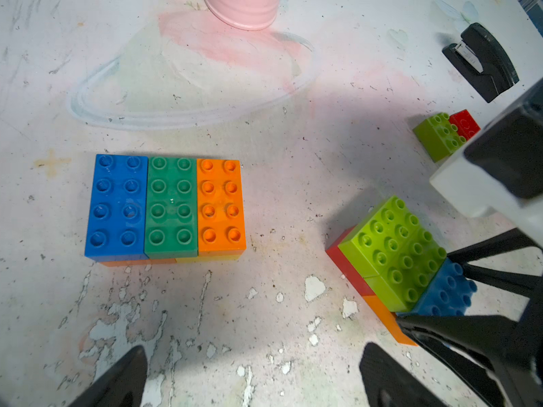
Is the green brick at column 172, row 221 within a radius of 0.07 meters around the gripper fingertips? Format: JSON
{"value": false}

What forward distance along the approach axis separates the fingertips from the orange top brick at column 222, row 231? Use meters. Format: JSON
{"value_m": 0.070}

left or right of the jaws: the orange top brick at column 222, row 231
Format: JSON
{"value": "left"}

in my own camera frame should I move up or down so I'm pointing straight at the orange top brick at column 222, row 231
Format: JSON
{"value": "up"}

